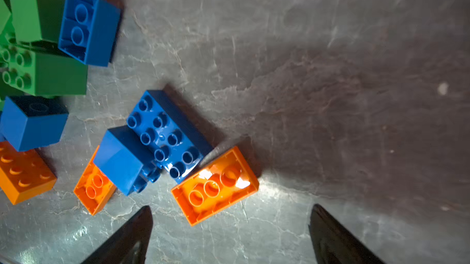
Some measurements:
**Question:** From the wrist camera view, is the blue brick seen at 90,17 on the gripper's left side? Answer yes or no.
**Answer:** Yes.

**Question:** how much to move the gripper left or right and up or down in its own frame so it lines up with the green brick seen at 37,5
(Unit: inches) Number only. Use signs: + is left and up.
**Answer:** (+5.7, +3.9)

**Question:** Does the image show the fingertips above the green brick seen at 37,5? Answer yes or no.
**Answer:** No.

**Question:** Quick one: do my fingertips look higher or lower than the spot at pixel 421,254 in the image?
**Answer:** Higher.

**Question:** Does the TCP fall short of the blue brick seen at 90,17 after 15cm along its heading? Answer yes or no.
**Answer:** No.

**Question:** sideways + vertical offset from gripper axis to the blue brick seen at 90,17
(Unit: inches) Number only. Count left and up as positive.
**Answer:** (+4.1, +3.6)

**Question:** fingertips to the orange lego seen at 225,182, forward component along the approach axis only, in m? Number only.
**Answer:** 0.031

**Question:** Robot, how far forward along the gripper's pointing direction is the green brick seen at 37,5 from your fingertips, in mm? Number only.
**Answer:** 95

